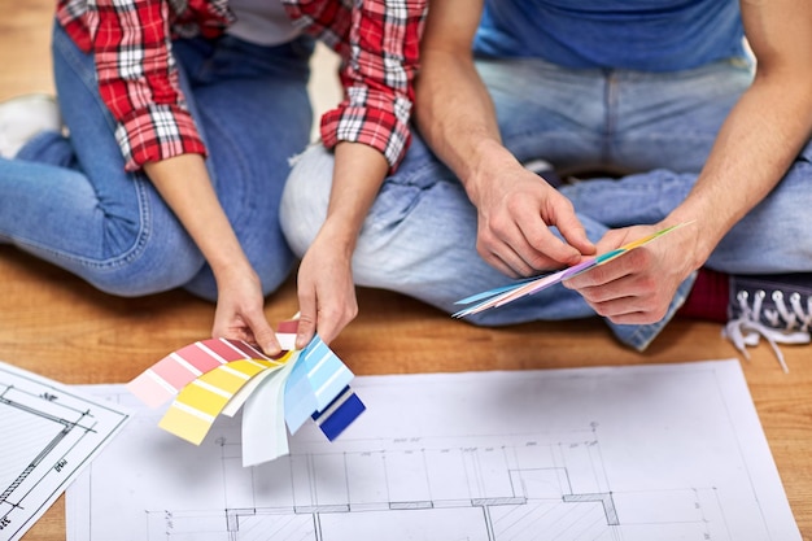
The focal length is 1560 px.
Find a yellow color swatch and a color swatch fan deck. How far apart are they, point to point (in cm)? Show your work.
Yellow color swatch: pixel (210, 397), depth ≈ 184.9 cm
Color swatch fan deck: pixel (252, 392), depth ≈ 189.5 cm
Difference in the image plane ≈ 4.5 cm
Depth difference = 189.5 - 184.9 = 4.6 cm
Straight-line distance = √(difference in the image plane² + depth difference²) = √(4.5² + 4.6²) = 6.4 cm
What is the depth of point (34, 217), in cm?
217.8
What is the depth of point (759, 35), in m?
2.071
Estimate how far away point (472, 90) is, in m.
2.142
